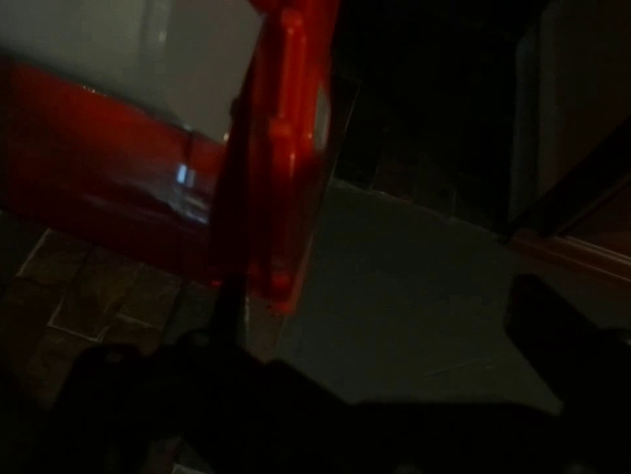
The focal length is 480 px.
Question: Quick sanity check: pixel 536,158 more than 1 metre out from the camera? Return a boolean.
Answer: false

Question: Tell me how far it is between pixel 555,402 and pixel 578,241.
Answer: 0.161 metres

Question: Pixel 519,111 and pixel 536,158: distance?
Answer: 0.114 metres

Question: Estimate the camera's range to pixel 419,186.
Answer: 0.575 metres

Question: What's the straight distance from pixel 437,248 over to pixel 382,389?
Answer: 0.171 metres

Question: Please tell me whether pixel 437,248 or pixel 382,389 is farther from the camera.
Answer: pixel 437,248

